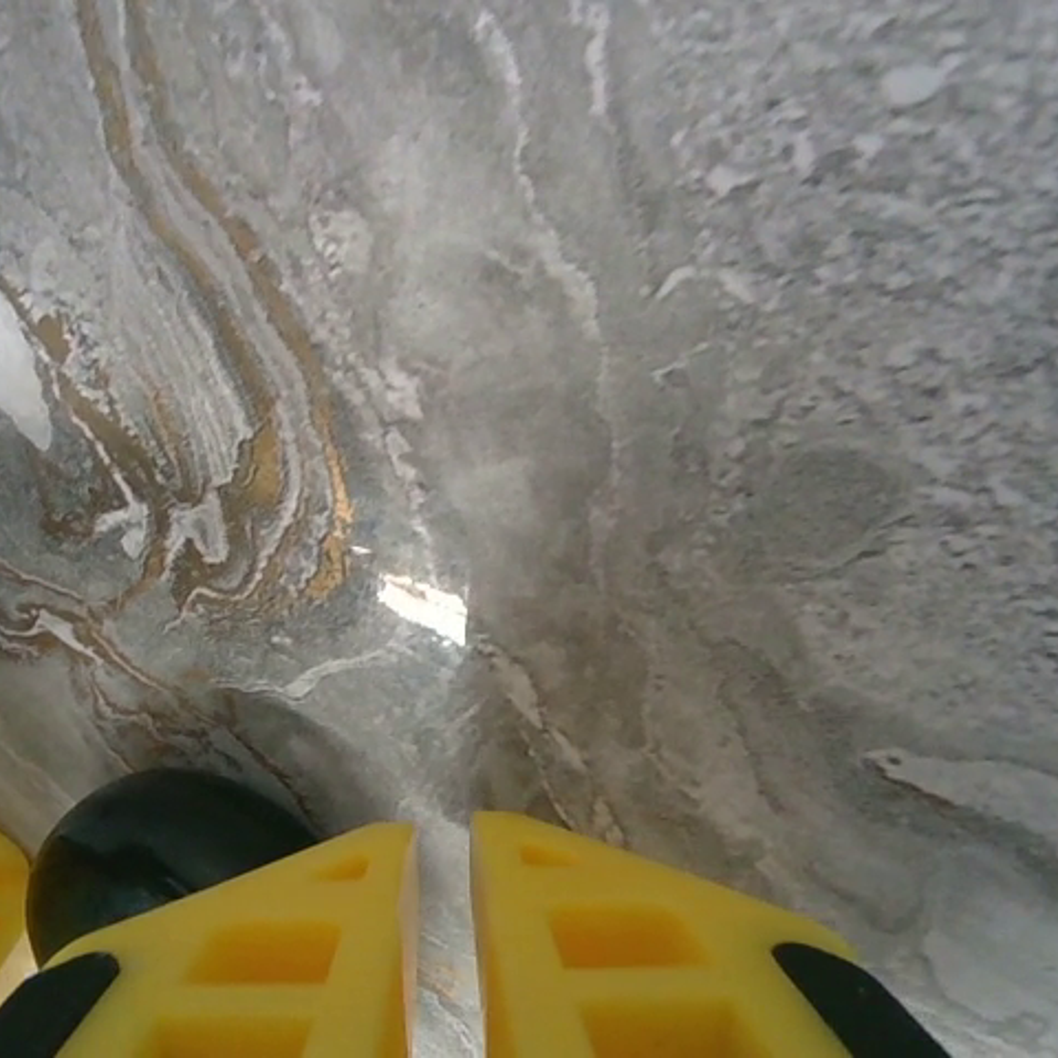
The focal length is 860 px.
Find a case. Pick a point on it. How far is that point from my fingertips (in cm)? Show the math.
Where the fingertips would meet: at (443, 855), depth ≈ 9.4 cm
Case: at (155, 849), depth ≈ 9.9 cm
Ahead = object depth - fingertip depth = 9.9 - 9.4 = 0.5 cm
Right of the fingertips ≈ -3.3 cm
Down from the fingertips ≈ 0.2 cm
Straight-line distance = √(ahead² + right² + down²) = √(0.5² + (-3.3)² + 0.2²) = 3.3 cm
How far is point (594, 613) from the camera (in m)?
0.085
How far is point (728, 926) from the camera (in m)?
0.066
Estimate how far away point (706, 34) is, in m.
0.065
